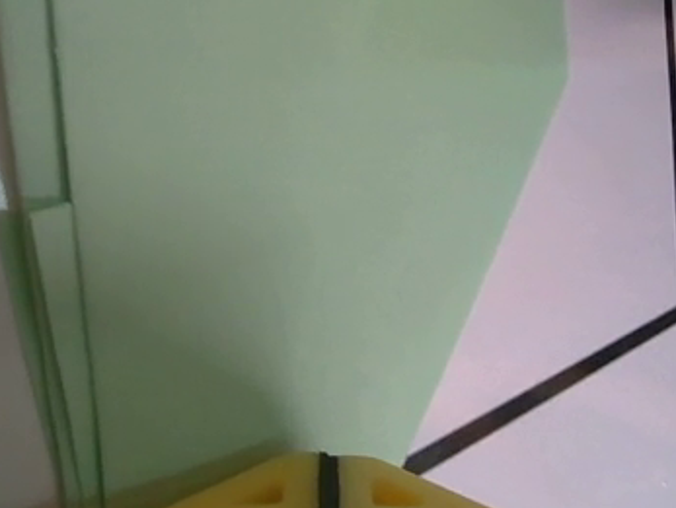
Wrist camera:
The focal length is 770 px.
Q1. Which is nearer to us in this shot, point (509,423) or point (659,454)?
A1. point (509,423)

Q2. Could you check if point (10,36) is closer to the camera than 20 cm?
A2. Yes.

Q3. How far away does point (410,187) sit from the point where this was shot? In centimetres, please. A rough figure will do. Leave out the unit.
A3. 11

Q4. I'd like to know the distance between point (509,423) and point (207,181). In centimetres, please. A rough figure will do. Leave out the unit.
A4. 7

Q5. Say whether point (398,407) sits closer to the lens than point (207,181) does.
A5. No.

